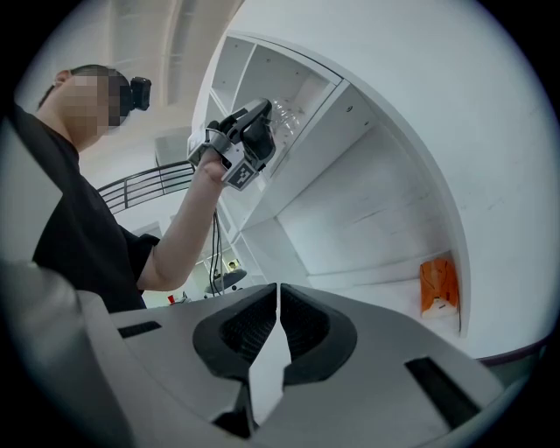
nearer to lens (the spot at x=249, y=188 / the spot at x=366, y=186): spot at x=366, y=186
est. distance the spot at x=249, y=188 to the spot at x=339, y=213 (centimeters): 55.9
farther one between the spot at x=197, y=216 and the spot at x=390, y=213: spot at x=390, y=213
the spot at x=331, y=219 distance to camera (centimeters): 53.2
more remote of the spot at x=339, y=213 and the spot at x=287, y=222: spot at x=287, y=222
distance between the spot at x=390, y=213 and the spot at x=366, y=186 (centimeters): 11.5
spatial distance the spot at x=287, y=222 to the spot at x=331, y=219 (centimeters): 28.7
